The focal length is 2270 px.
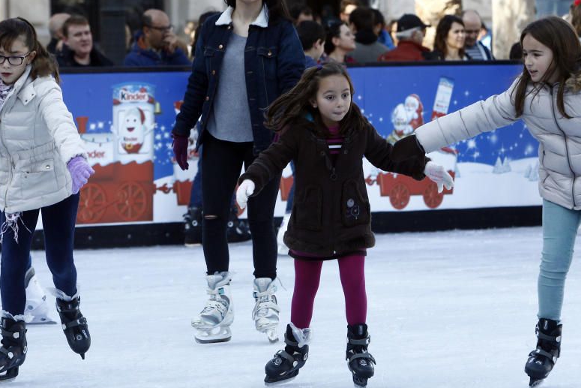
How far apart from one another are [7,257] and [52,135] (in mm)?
646

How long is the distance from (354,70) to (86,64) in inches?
73.4

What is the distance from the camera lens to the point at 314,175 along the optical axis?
27.0 feet

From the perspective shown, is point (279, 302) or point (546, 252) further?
point (279, 302)

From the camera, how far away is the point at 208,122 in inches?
383

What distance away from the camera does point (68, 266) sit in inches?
349

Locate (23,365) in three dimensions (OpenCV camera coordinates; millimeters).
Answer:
(-1065, 682, 9078)

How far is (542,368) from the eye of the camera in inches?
312

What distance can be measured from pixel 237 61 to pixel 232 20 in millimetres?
209

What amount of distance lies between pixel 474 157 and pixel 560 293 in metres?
8.07

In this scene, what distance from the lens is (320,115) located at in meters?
8.33

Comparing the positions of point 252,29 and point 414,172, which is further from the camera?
point 252,29

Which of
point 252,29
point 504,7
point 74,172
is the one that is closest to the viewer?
point 74,172

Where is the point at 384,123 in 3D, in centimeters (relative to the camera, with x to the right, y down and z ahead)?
(65, -49, 1580)

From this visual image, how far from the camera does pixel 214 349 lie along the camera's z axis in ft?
30.9

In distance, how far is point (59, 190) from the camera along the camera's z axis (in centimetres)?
862

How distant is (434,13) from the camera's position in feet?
87.1

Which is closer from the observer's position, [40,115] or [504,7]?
[40,115]

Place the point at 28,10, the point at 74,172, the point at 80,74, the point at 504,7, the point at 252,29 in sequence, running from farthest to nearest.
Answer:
the point at 28,10, the point at 504,7, the point at 80,74, the point at 252,29, the point at 74,172

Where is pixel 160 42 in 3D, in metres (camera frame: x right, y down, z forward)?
(-0.91, -1.07, 16.01)

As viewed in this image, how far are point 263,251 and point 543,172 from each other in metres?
1.85

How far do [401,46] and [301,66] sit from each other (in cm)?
690

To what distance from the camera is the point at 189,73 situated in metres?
15.2
